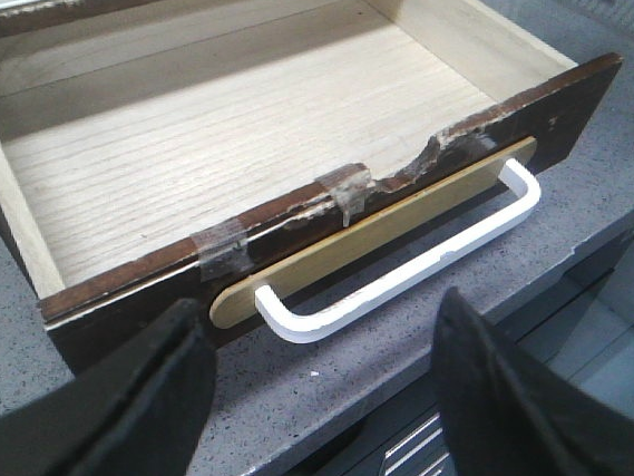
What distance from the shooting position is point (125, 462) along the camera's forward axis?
0.257 ft

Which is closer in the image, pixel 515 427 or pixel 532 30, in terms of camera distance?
pixel 515 427

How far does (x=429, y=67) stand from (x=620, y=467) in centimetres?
37.6

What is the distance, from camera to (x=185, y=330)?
0.102 m

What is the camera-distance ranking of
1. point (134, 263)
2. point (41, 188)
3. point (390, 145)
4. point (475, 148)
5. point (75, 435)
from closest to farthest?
point (75, 435) → point (134, 263) → point (475, 148) → point (41, 188) → point (390, 145)

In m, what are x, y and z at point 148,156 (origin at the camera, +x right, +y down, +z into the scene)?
(-0.102, -0.050, 0.334)

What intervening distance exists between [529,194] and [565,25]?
1.658 ft

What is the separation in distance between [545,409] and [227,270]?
0.156 m

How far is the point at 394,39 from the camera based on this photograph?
42.4 cm

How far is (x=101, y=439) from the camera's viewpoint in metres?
0.072

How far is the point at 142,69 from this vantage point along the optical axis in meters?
0.388

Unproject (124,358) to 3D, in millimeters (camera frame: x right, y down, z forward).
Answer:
(-30, 19, 88)

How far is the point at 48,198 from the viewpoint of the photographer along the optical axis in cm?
31.0

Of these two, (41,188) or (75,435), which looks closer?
(75,435)

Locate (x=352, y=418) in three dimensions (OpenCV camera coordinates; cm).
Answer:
(2.4, 12.2, 37.6)

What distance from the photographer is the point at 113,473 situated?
0.246ft

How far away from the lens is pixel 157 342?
9.3 centimetres

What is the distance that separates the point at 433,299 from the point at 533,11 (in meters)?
0.486

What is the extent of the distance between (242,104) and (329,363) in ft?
0.611

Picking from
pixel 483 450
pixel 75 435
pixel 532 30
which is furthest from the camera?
pixel 532 30

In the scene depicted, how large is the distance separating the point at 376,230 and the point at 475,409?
0.540 ft

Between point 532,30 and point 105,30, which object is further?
point 532,30

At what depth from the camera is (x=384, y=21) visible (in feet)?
1.440
